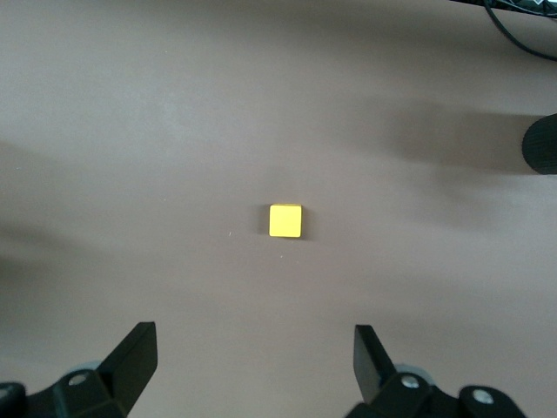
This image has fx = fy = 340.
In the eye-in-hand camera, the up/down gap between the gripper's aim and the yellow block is 0.6 cm up.
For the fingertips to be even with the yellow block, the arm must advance 37.1 cm.
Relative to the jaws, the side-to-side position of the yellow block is 2.1 cm to the right.
